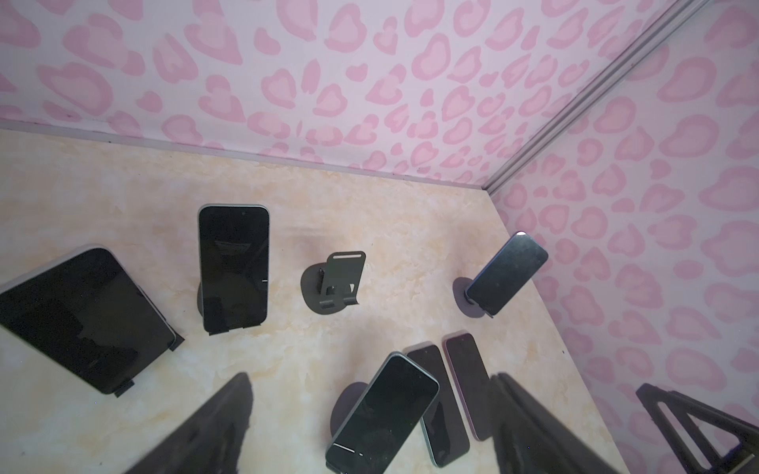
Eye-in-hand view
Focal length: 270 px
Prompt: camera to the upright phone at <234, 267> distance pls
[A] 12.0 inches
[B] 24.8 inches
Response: A

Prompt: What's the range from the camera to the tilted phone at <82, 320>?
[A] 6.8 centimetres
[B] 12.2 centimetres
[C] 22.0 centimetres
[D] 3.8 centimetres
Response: C

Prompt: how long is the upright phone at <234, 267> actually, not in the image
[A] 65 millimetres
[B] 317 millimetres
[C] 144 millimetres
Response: C

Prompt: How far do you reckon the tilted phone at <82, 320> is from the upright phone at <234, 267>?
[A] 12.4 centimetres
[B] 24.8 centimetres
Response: A

